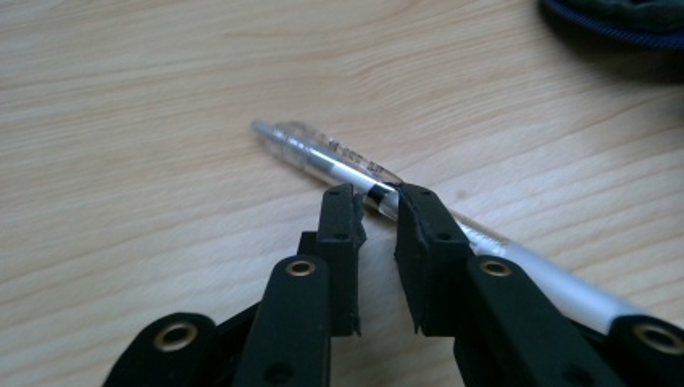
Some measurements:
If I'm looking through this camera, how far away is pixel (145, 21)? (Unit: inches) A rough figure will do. 7 in.
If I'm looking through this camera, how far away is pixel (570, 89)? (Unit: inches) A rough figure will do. 6 in.
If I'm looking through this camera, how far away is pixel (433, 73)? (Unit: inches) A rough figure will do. 6 in.
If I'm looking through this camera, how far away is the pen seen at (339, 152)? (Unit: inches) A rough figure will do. 4 in.
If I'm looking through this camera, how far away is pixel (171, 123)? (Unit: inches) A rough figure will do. 6 in.
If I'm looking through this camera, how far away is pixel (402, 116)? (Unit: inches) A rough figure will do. 5 in.
